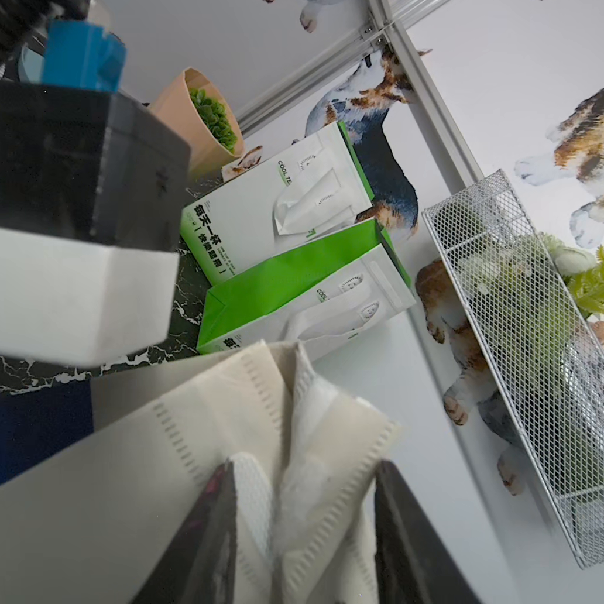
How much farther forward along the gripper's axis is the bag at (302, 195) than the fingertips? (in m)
0.437 m in the pointing direction.
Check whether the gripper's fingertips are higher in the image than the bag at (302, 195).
No.
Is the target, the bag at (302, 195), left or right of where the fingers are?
Left, no doubt.
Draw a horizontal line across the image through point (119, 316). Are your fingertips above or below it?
The fingertips appear below point (119, 316) in the image.
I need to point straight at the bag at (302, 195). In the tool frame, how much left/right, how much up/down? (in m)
Move the gripper 0.011 m to the left and 0.076 m down.
